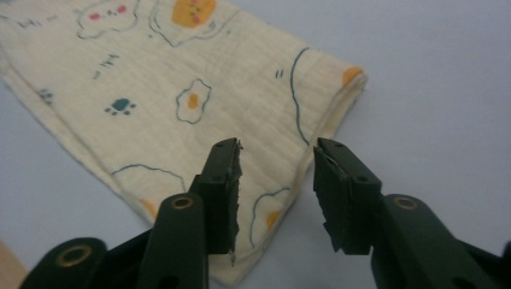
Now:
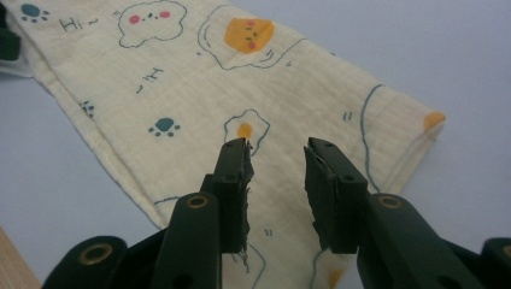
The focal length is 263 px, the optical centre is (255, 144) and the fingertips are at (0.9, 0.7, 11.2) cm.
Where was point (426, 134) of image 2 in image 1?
[345, 88]
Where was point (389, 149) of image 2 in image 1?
[316, 106]
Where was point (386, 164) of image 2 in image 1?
[313, 119]
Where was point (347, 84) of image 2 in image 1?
[279, 46]
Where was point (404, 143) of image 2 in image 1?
[327, 99]
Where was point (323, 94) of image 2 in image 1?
[258, 54]
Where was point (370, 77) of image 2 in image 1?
[299, 41]
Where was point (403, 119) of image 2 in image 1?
[325, 77]
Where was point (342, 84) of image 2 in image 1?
[275, 46]
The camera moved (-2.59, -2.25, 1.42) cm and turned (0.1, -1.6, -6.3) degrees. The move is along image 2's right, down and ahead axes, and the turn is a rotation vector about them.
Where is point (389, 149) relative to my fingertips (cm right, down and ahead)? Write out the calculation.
Same point in image 1: (316, 106)
Lens distortion: small
Without the rotation = (316, 106) rotated by (-0.1, 1.6, 6.3) degrees = (328, 114)
Parallax in x = 328 - 389 = -61 px
Pixels from centre = 328 - 255 = 73 px
Depth = (focal length * move right - pixels from centre * move ahead) / parallax = (263 * (-2.59) - 73 * 1.42) / (-61) = (-681.17 - 103.66) / (-61) = -784.83 / (-61) = 12.9 cm
Right of the camera = (x - centre x) * depth / focal length = (389 - 255) * 12.9 / 263 = 6.6 cm
Down from the camera = (y - centre y) * depth / focal length = (149 - 144) * 12.9 / 263 = 0.2 cm
Offset = (right, down, depth) - fingertips = (6.6, 0.2, 12.9) - (0.9, 0.7, 11.2) = (5.7, -0.5, 1.7) cm
Between the fingers? no
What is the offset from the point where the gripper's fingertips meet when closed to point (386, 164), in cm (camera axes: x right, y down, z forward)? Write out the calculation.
Same point in image 1: (313, 119)
Lens distortion: small
Without the rotation = (313, 119) rotated by (-0.1, 1.6, 6.3) degrees = (323, 126)
Parallax in x = 323 - 386 = -63 px
Pixels from centre = 323 - 255 = 68 px
Depth = (focal length * move right - pixels from centre * move ahead) / parallax = (263 * (-2.59) - 68 * 1.42) / (-63) = (-681.17 - 96.56) / (-63) = -777.73 / (-63) = 12.3 cm
Right of the camera = (x - centre x) * depth / focal length = (386 - 255) * 12.3 / 263 = 6.1 cm
Down from the camera = (y - centre y) * depth / focal length = (164 - 144) * 12.3 / 263 = 0.9 cm
Offset = (right, down, depth) - fingertips = (6.1, 0.9, 12.3) - (0.9, 0.7, 11.2) = (5.2, 0.2, 1.1) cm
Between the fingers? no
